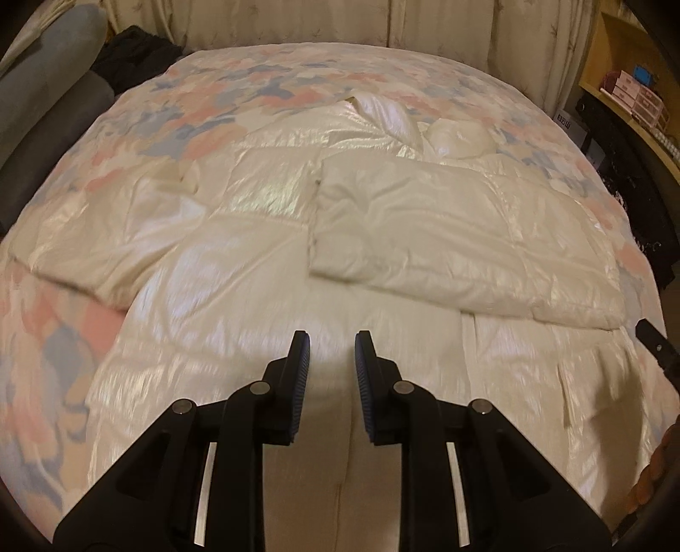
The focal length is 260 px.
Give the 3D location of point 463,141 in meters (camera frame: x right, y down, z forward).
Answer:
(0.198, -0.197, 0.334)

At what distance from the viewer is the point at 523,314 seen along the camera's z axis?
0.195m

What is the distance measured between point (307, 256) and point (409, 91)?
641 millimetres

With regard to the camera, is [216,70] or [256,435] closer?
[256,435]

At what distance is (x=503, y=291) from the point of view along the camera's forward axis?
195mm

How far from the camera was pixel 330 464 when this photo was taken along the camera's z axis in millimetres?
131

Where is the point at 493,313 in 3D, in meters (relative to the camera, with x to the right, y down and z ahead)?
(0.138, 0.038, 0.197)

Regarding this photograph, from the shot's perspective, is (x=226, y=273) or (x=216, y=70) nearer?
(x=226, y=273)

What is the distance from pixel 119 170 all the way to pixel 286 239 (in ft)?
1.345

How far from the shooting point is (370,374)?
0.302 feet

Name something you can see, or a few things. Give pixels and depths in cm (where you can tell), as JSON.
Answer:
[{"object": "hood", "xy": [459, 136], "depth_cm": 33.4}, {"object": "large shiny cream puffer coat", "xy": [264, 263], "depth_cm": 20.8}, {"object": "grey cushion", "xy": [46, 106]}]

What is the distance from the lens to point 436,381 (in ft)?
0.521

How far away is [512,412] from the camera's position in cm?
15.4

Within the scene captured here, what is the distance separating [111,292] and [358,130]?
334mm

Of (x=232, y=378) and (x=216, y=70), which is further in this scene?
(x=216, y=70)

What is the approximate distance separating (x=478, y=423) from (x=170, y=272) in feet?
0.742

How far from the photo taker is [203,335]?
0.543ft

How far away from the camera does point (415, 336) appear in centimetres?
17.9
